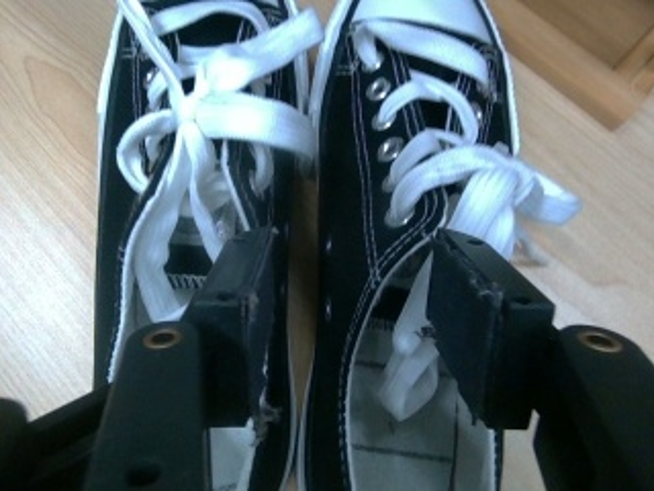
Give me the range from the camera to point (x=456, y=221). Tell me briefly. Maybe 0.094 metres.
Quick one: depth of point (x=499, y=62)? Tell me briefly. It's roughly 0.195 metres from the lens.
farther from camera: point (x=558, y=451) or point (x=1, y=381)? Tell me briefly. I think point (x=1, y=381).
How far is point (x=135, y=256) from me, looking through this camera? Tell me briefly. Point (x=135, y=256) sits about 0.132 metres away.
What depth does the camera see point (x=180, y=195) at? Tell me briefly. It's roughly 0.131 metres from the lens.
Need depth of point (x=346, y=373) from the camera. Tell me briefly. I'd estimate 0.129 metres.
